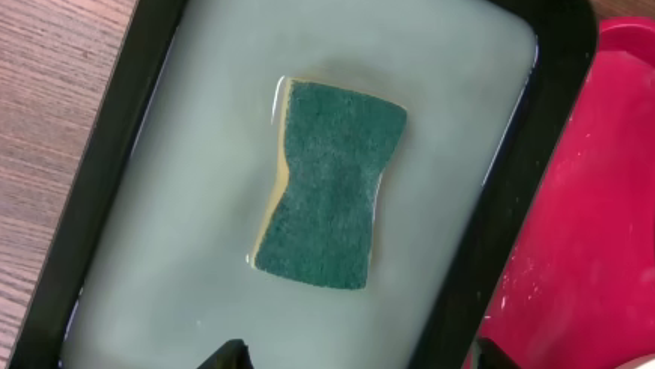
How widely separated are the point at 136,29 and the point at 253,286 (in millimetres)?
130

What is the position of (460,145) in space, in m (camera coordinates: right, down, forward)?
(0.069, -0.020, 0.251)

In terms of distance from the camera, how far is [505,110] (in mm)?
251

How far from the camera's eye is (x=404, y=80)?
0.802ft

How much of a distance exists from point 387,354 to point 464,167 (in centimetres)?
10.8

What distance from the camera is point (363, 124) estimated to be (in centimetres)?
21.6

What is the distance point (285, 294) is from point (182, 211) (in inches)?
2.58

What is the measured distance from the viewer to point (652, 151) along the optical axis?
0.263 meters

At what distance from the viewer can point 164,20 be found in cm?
21.6

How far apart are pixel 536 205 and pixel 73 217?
0.224 metres

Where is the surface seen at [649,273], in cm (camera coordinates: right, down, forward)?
(19.0, 5.2, 27.2)

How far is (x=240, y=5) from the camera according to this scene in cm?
23.2

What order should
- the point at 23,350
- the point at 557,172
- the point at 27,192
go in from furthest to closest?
the point at 557,172, the point at 27,192, the point at 23,350

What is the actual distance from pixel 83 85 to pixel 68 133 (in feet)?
0.077

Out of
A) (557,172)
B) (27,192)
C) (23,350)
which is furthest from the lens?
(557,172)

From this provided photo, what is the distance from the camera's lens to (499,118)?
251 millimetres

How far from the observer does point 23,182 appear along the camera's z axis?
23.5 centimetres

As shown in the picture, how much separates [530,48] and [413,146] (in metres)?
0.080

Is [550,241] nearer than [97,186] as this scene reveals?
No

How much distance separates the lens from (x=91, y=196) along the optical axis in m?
0.214

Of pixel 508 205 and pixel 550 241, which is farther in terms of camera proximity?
pixel 550 241

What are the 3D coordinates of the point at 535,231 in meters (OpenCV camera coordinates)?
(0.115, 0.026, 0.262)

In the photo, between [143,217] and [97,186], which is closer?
[97,186]
